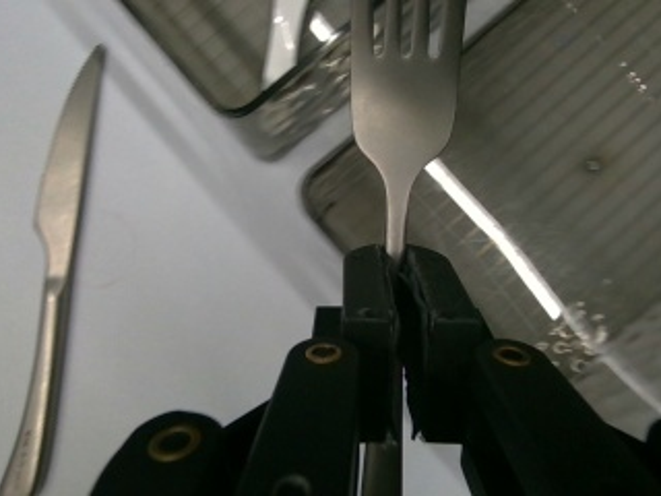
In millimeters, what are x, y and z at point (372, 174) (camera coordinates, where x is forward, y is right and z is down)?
(229, 22, -37)

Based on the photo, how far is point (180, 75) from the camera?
0.233 meters

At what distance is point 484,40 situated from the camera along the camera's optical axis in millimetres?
229

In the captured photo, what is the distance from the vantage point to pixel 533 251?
22.4cm

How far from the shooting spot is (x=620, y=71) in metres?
0.226

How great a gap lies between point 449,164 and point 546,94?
0.063 metres

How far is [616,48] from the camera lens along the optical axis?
0.227 m

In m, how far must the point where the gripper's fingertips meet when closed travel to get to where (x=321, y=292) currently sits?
0.117

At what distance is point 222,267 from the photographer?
0.229 metres

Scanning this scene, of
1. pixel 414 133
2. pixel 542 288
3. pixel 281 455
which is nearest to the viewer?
pixel 281 455

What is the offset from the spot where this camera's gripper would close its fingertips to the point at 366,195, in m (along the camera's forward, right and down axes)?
(0.116, 0.006, -0.033)

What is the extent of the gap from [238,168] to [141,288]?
0.078 metres

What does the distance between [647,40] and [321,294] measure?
0.706ft

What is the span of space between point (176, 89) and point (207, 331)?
0.125 meters

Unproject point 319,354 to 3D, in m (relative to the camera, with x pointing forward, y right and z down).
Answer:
(0.069, -0.002, 0.016)

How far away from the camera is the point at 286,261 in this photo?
22.8cm

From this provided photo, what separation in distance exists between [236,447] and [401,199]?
2.55 inches

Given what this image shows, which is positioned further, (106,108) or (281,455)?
(106,108)

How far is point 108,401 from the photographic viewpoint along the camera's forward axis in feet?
0.749

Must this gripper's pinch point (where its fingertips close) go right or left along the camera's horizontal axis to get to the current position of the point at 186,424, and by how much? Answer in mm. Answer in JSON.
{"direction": "left", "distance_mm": 32}

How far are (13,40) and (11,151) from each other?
58 mm

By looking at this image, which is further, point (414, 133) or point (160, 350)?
point (160, 350)

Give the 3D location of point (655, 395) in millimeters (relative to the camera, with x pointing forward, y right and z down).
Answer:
(185, 139, 63)

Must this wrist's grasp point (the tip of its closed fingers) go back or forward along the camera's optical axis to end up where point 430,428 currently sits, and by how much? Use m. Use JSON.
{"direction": "back", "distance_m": 0.039}

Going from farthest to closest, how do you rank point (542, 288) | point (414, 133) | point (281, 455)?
point (542, 288)
point (414, 133)
point (281, 455)

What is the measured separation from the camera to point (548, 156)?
22.6cm

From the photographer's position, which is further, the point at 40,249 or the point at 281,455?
the point at 40,249
